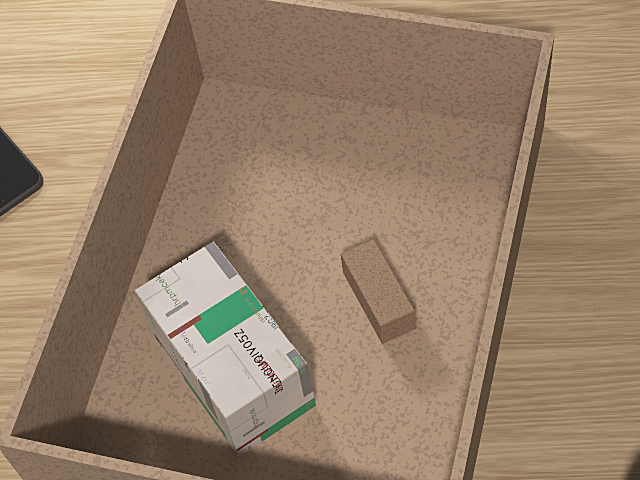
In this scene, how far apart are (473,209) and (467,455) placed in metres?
0.28

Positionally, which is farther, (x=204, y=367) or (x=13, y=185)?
(x=13, y=185)

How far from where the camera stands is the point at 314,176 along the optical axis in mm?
1101

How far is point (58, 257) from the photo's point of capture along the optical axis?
3.559 feet

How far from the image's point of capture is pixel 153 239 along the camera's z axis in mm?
1083

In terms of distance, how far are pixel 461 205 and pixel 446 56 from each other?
119 millimetres

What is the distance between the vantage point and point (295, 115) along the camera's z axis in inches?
44.63

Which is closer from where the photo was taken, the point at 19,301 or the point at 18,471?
the point at 18,471

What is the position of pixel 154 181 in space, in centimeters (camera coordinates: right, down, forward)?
(-13.2, -4.7, 107.8)

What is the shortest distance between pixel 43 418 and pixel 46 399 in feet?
0.04

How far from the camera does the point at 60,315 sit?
3.046 feet

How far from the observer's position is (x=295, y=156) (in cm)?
111.3

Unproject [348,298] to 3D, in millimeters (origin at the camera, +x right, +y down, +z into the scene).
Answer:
(22, 45, 1042)

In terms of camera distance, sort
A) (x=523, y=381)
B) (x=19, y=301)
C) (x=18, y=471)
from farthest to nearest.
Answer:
(x=19, y=301) > (x=523, y=381) > (x=18, y=471)

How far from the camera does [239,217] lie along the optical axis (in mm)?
1087

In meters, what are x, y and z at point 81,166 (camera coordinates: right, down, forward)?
(-0.200, -0.062, 1.128)

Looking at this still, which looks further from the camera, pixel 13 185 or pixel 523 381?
pixel 13 185

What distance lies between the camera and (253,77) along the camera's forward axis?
1.14m

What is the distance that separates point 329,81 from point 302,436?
30.7 centimetres

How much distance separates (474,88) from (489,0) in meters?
0.14

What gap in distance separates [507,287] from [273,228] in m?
0.21

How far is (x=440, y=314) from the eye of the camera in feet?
3.38

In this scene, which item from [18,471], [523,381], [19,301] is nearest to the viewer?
[18,471]
